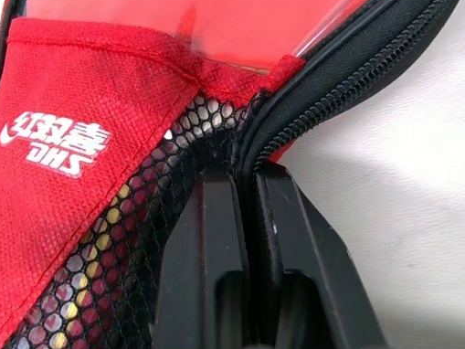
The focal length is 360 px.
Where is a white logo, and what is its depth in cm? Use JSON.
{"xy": [64, 143], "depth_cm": 9.8}
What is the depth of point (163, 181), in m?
0.092
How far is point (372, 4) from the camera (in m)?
0.088
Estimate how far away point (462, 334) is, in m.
0.087
